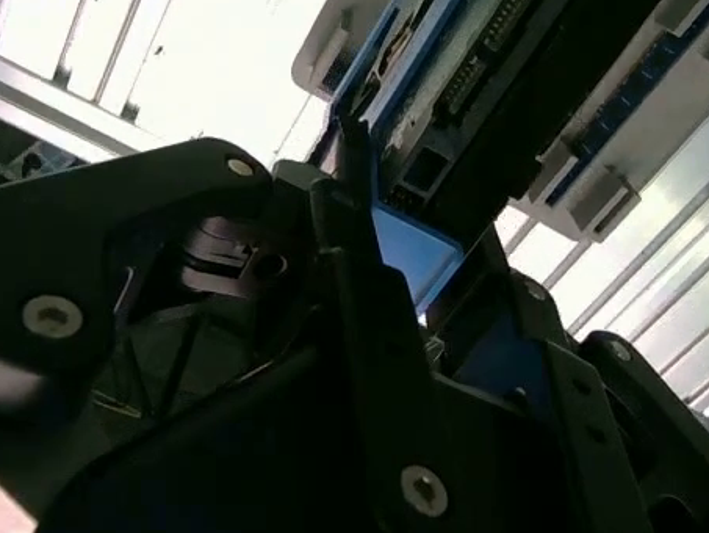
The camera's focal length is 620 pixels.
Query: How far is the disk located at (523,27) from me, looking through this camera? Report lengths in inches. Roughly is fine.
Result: 4 inches or so.
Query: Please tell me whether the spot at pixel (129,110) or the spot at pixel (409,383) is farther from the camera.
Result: It's the spot at pixel (129,110).
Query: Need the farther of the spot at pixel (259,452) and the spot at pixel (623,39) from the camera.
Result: the spot at pixel (623,39)
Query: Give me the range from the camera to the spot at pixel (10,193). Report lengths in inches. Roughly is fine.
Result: I'd say 3 inches.
